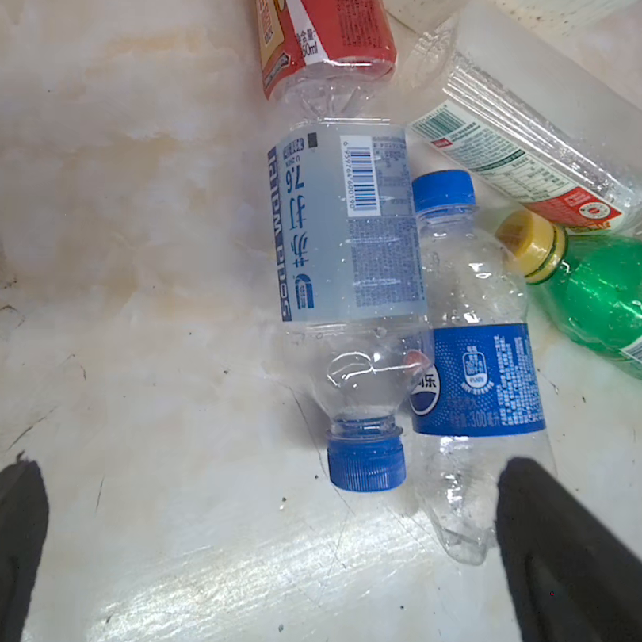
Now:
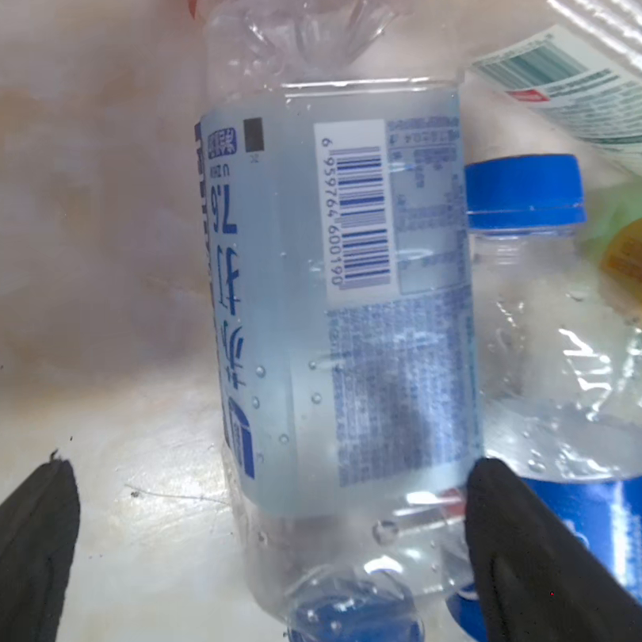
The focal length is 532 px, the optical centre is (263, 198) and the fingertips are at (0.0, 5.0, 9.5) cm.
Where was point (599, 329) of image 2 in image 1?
[486, 258]
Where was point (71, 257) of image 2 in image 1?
[194, 226]
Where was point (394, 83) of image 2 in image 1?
[374, 121]
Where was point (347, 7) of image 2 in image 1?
[349, 92]
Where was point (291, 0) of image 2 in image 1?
[325, 85]
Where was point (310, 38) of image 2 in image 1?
[332, 104]
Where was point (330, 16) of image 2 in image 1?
[341, 95]
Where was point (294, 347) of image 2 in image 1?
[333, 235]
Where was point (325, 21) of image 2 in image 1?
[339, 97]
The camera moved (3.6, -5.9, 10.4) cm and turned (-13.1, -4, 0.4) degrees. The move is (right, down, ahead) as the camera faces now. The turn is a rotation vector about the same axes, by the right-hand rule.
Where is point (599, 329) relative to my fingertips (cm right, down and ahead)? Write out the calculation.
Match in image 1: (486, 258)
Lens distortion: small
Corrected for the turn = (486, 258) rotated by (13.1, 4, -0.4) degrees = (531, 134)
Disparity in y = 134 − 329 = -195 px
Pixels from centre = 134 − 198 = -64 px
Depth = (focal length × move down − pixels from centre × move ahead) / disparity = (532 × (-5.9) − (-64) × 10.4) / (-195) = (-3138.8 − (-665.6)) / (-195) = -2473.2 / (-195) = 12.7 cm
Right of the camera ≈ 8.0 cm
Down from the camera ≈ 2.9 cm
From the fingertips = (right, down, depth) − fingertips = (8.0, 2.9, 12.7) − (0.0, 5.0, 9.5) = (8.0, -2.1, 3.2) cm
Between the fingers? no
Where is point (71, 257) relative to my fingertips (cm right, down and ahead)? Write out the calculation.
Match in image 1: (194, 226)
Lens distortion: small
Corrected for the turn = (194, 226) rotated by (13.1, 4, -0.4) degrees = (231, 104)
Disparity in x = 231 − 71 = 160 px
Pixels from centre = 231 − 263 = -32 px
Depth = (focal length × move right − pixels from centre × move ahead) / disparity = (532 × 3.6 − (-32) × 10.4) / 160 = (1915.2 − (-332.8)) / 160 = 2248 / 160 = 14.1 cm
Right of the camera = (x − centre x) × depth / focal length = (71 − 263) × 14.1 / 532 = -5.1 cm
Down from the camera = (y − centre y) × depth / focal length = (257 − 198) × 14.1 / 532 = 1.6 cm
From the fingertips = (right, down, depth) − fingertips = (-5.1, 1.6, 14.1) − (0.0, 5.0, 9.5) = (-5.1, -3.4, 4.6) cm
Between the fingers? no
